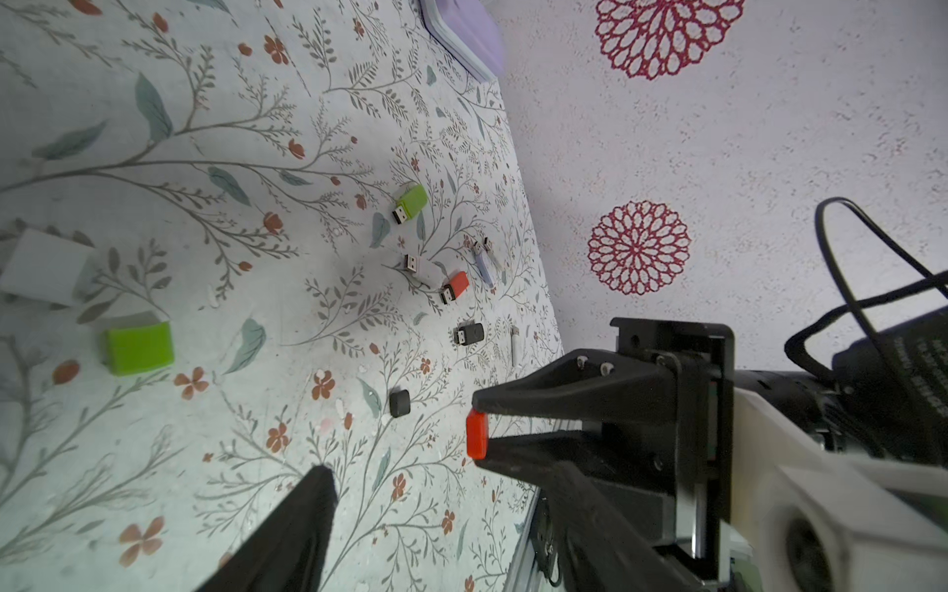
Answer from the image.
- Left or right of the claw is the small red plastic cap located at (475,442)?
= right
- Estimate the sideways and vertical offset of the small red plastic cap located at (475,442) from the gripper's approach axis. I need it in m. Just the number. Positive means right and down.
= 0.011, 0.036
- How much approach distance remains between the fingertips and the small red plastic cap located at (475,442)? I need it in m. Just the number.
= 0.043
